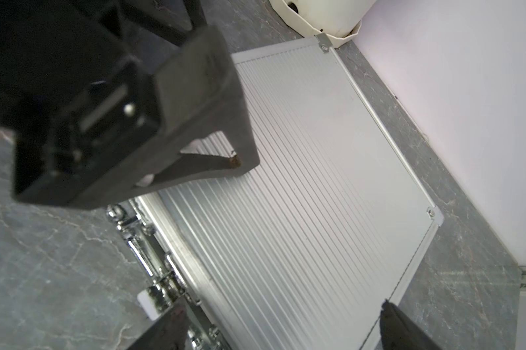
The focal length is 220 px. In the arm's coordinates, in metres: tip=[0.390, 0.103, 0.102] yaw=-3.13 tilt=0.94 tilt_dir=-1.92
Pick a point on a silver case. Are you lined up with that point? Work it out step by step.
Silver case: at (306, 222)
Spot straight below the gripper: (243, 309)
Error right in the picture: about 0.052 m
Error up in the picture: about 0.060 m
Picture right, in the arm's axes = (cos(yaw), sin(yaw)) = (cos(-3.13), sin(-3.13)) = (-1.000, -0.012)
Picture up, in the arm's axes = (-sin(yaw), cos(yaw)) = (0.012, -1.000)
Move = error right * picture right + error up * picture up = 0.052 * (-1.000, -0.012) + 0.060 * (0.012, -1.000) = (-0.051, -0.061) m
Goal = tip + move = (0.390, 0.103) + (-0.051, -0.061) = (0.339, 0.042) m
Length of the move = sqrt((-0.051)^2 + (-0.061)^2) = 0.080 m
Lined up (within 0.02 m)? 0.080 >= 0.02, so no
